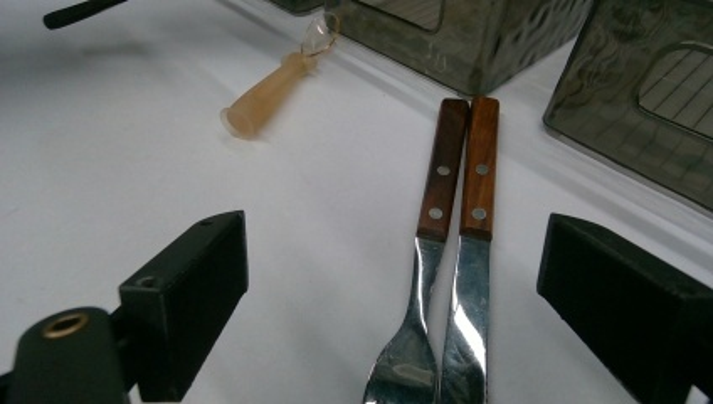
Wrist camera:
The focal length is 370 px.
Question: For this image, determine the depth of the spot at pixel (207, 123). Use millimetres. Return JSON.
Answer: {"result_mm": 221}

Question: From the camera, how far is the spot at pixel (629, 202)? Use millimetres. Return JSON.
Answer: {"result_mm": 170}

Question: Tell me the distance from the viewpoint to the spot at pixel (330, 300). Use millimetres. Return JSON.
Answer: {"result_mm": 143}

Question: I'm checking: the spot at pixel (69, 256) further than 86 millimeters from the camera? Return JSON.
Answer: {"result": true}

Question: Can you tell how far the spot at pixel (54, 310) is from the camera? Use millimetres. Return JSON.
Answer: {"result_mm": 145}

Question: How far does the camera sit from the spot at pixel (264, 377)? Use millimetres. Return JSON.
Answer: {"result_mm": 125}

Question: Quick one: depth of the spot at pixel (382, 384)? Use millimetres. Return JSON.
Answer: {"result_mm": 120}

